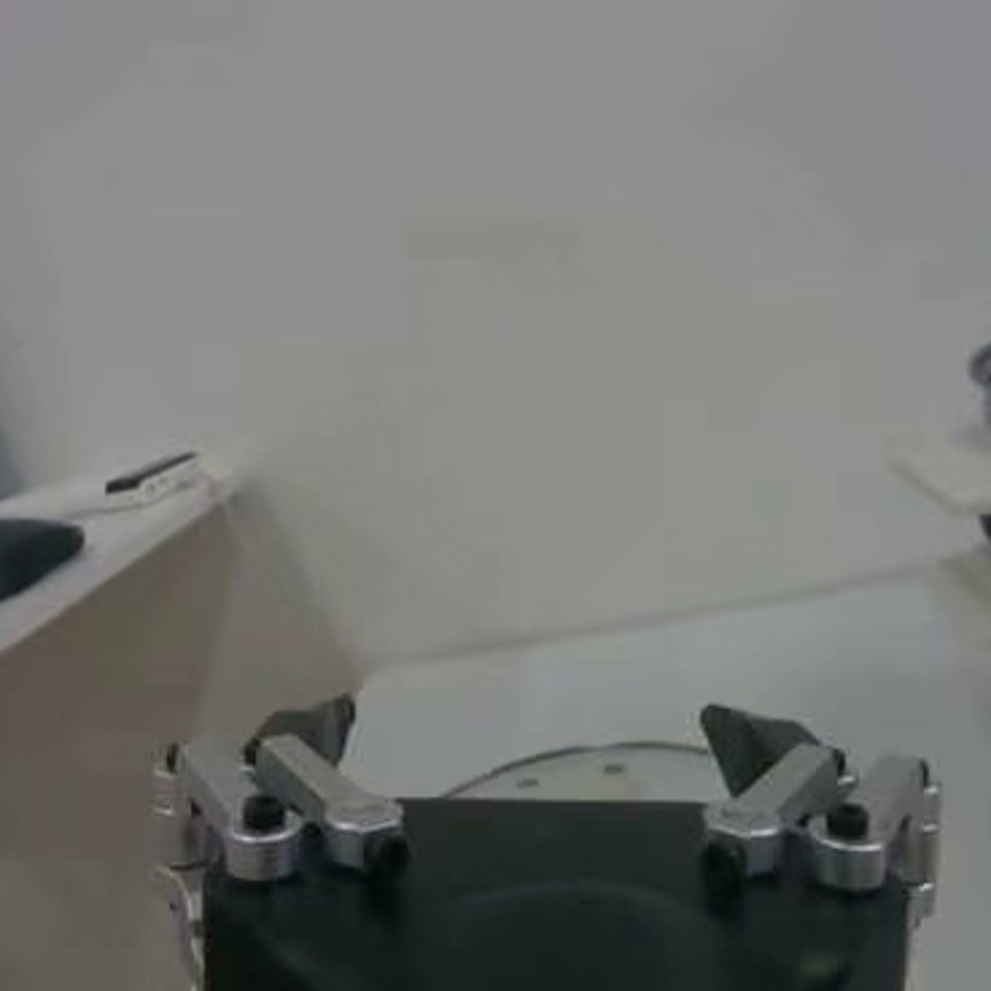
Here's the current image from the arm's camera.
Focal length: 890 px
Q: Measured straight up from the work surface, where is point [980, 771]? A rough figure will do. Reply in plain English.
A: Its height is 0 centimeters.
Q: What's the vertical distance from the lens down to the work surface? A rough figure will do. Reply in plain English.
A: The camera is at 34 centimeters.
